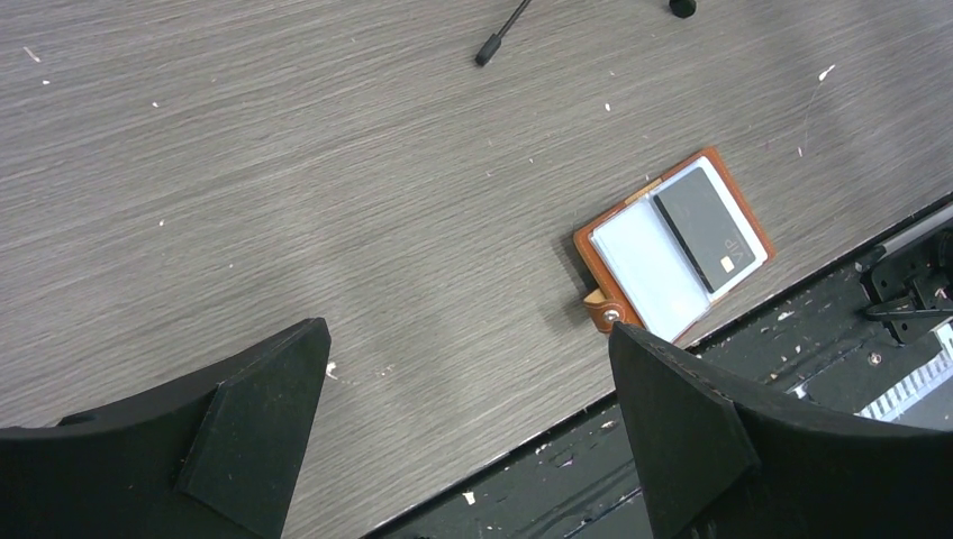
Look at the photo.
> distance left right from fingers to the dark card? Round it. Tell me briefly.
Maybe 16 centimeters right.
